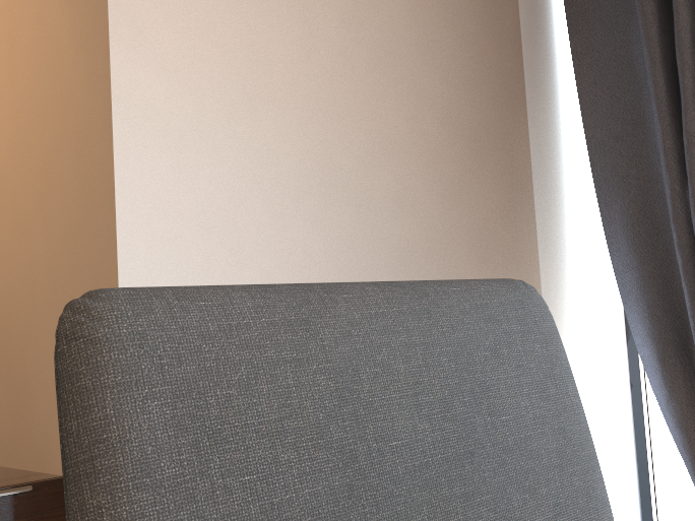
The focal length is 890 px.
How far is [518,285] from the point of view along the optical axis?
0.67 meters

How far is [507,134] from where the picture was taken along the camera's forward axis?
8.55 feet

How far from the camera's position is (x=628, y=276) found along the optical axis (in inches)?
109

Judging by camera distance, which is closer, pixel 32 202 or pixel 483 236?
pixel 32 202

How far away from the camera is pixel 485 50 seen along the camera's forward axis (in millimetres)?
2572

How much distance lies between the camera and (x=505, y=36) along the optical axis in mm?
2649

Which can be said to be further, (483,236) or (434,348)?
(483,236)

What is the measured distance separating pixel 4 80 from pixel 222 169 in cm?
64

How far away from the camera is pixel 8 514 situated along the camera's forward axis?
6.09 feet

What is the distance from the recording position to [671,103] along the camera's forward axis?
2.58 meters

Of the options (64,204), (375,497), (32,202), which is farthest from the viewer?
(32,202)

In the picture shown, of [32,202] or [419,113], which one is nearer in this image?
[32,202]

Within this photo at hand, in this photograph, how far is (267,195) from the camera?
6.54 ft

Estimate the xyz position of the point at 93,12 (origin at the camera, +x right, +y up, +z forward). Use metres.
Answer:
(-0.48, 0.48, 1.84)

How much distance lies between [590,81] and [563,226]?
0.50m

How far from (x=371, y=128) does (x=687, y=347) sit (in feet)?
4.05

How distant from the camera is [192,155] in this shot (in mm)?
1877

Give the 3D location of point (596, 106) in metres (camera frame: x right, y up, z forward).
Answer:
(0.81, 0.51, 2.83)

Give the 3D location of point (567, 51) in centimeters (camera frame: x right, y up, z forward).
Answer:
(72, 70, 288)

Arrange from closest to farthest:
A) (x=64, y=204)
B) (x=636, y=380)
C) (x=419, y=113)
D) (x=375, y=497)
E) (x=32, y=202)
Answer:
1. (x=375, y=497)
2. (x=64, y=204)
3. (x=32, y=202)
4. (x=419, y=113)
5. (x=636, y=380)

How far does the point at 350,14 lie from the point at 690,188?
3.58 ft

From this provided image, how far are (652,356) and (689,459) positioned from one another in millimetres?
329

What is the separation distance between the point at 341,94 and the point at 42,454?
1.02 meters
